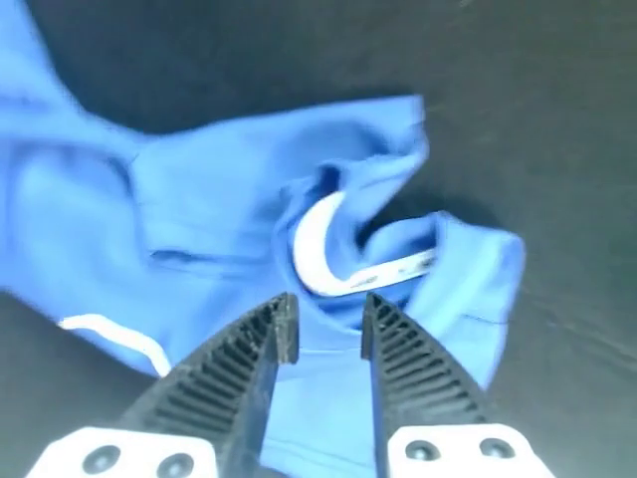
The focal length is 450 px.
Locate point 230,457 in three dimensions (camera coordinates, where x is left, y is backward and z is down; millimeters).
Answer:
(17, -79, 38)

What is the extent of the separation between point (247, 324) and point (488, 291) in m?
0.141

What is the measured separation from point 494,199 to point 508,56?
71 mm

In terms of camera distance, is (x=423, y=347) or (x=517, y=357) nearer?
(x=423, y=347)

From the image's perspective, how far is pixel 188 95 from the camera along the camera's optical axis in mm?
215

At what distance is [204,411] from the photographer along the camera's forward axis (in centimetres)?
8.7

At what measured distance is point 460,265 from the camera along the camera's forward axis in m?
0.198

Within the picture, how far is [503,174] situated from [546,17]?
0.082 metres

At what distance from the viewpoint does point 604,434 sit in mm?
232

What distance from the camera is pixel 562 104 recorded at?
22.5 cm

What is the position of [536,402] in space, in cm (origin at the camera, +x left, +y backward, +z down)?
(-10.5, -22.9, 8.3)

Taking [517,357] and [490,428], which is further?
[517,357]

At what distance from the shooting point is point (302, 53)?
21.7cm

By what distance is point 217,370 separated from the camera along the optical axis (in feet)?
0.318

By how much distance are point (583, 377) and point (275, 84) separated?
0.214 m

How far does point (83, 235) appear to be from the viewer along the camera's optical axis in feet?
0.705

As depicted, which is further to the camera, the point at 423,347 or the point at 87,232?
the point at 87,232
